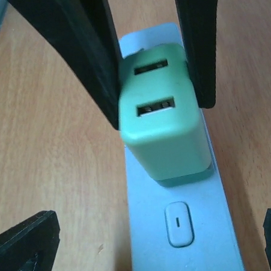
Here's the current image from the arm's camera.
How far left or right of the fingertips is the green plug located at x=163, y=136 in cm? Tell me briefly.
About 0.1 centimetres right.

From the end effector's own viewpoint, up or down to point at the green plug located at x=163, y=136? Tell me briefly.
In the picture, up.

